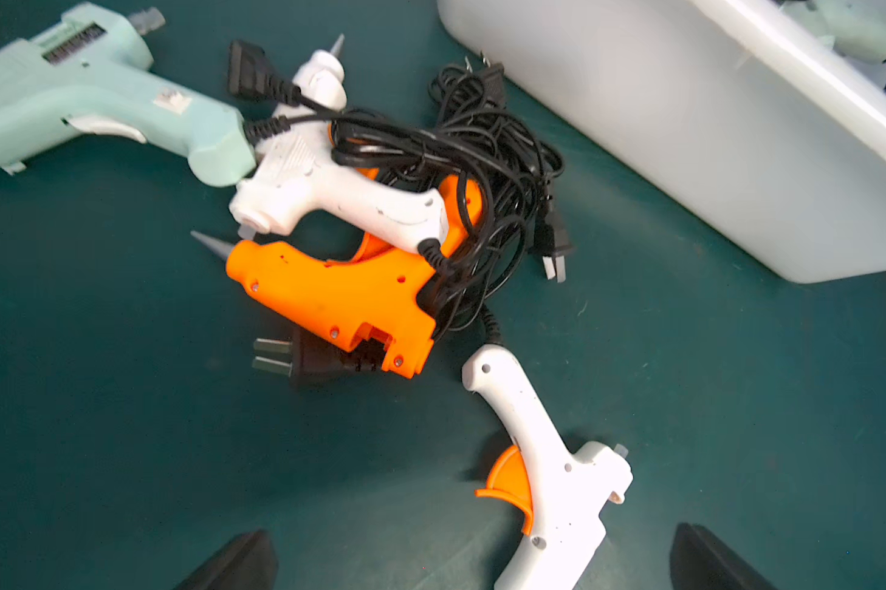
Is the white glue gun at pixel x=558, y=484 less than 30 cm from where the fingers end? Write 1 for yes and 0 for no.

1

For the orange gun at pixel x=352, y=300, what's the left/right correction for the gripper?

2.2 in to the left.

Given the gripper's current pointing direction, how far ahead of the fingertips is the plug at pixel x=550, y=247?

5.9 in.

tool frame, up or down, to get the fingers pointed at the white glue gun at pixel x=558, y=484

Down.

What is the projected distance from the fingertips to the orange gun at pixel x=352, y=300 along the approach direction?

4.0 in.

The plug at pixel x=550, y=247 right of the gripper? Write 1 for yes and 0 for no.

1

